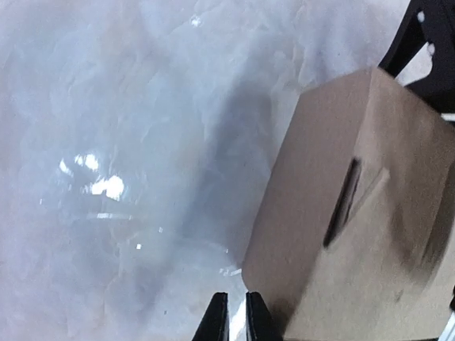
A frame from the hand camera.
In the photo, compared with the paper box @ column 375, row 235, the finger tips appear lower.
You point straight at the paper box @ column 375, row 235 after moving 4.6cm to the right and 2.9cm up.
